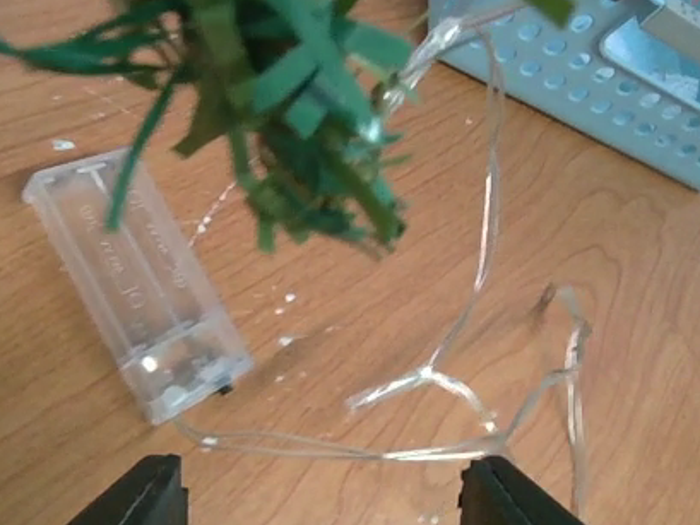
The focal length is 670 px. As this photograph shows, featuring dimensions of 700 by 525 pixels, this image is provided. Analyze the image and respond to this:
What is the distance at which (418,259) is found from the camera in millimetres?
257

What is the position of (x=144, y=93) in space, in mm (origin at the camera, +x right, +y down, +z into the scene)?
(-71, -59, 227)

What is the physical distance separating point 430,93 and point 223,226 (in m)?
0.133

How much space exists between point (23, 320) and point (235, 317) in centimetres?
6.1

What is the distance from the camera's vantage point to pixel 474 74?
31.9 centimetres

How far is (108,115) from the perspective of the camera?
0.216 m

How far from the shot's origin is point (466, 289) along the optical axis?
0.861 ft

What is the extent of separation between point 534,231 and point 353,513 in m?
0.155

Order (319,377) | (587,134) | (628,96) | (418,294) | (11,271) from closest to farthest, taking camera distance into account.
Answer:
(11,271), (319,377), (418,294), (628,96), (587,134)

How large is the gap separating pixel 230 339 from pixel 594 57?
211 mm

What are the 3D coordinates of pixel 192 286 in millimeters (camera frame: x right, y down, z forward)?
(-47, 7, 196)

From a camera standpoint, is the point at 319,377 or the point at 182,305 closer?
the point at 182,305

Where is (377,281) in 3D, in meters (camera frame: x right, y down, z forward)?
(0.010, 0.007, 0.242)

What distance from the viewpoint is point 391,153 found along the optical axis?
0.274 m

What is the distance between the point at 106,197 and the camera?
201 millimetres

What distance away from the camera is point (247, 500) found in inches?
7.28

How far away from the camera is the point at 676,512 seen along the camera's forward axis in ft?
0.872

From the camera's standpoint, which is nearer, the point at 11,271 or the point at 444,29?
the point at 11,271

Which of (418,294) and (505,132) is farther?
(505,132)

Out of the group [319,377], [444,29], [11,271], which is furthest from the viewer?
[444,29]

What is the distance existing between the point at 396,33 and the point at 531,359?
0.155 meters

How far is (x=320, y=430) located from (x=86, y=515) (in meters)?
0.135

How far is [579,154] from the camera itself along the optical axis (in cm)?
34.3
